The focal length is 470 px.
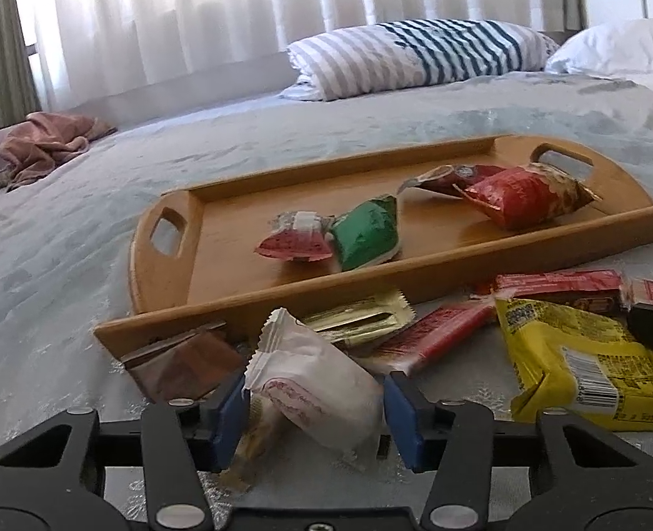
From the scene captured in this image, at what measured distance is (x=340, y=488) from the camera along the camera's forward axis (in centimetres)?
14.5

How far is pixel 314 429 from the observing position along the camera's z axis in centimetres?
14.1

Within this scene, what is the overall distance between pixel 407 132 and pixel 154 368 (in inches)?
19.57

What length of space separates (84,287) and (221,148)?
0.46 metres

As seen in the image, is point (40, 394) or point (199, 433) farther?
point (40, 394)

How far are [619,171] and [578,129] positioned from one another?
0.22 metres

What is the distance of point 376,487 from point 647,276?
20.1 cm

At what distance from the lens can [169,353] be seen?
0.675 feet

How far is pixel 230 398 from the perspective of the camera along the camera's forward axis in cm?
11.5

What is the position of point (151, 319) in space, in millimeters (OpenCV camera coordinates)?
(-87, 27, 220)

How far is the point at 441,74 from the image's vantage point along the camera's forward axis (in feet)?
4.17

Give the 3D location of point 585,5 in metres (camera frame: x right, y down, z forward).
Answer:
(1.070, -1.073, 1.488)

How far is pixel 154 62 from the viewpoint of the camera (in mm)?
1557

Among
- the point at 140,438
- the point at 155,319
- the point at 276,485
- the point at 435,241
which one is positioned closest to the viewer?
the point at 140,438

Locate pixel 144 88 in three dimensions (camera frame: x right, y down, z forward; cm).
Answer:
(-69.5, -67.7, 160.0)

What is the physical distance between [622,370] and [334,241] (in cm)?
19.5

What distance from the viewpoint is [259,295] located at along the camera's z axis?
0.740 feet

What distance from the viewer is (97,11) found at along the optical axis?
4.677ft

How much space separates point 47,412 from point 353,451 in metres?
0.15

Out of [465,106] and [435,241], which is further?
[465,106]

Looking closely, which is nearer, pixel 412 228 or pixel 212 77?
pixel 412 228

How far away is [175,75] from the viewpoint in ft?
5.24

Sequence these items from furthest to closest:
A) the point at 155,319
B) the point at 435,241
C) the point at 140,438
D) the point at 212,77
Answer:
the point at 212,77, the point at 435,241, the point at 155,319, the point at 140,438
